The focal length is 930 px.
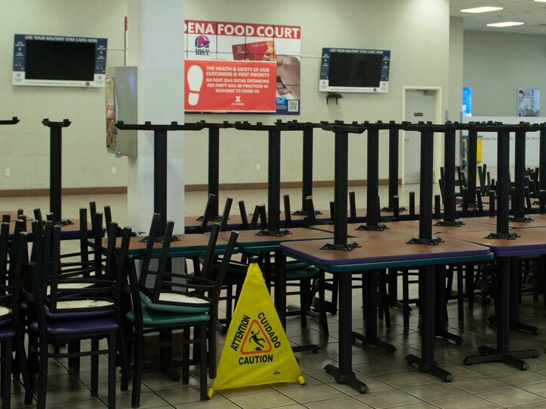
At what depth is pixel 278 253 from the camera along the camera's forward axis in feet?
20.8

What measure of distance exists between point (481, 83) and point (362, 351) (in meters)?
22.4

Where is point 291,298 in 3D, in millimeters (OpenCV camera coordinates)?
(201, 897, 9108)

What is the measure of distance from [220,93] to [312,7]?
8.90ft

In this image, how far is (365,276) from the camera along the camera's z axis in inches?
239

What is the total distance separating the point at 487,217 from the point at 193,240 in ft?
8.62

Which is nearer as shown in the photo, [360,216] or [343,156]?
[343,156]

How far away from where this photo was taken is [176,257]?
6.10m

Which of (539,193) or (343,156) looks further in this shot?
(539,193)

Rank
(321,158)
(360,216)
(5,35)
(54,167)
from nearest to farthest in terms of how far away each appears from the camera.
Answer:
(54,167), (360,216), (5,35), (321,158)

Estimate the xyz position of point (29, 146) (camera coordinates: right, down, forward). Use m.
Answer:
(-3.87, -0.97, 15.68)

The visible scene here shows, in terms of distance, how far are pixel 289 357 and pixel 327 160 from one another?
1309cm

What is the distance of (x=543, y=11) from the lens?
70.2 feet

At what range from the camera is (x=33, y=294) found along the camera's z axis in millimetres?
5360

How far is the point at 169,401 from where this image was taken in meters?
5.39

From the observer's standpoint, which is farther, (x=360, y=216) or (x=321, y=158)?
(x=321, y=158)

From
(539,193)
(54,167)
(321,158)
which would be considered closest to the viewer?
(54,167)

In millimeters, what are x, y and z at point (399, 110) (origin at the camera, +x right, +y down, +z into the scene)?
(2539, -1878, 18353)

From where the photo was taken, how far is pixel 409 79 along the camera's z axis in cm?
1829

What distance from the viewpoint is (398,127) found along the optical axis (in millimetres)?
6681

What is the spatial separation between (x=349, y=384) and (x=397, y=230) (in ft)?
4.40

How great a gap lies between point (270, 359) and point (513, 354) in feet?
5.34

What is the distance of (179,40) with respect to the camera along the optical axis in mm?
6649
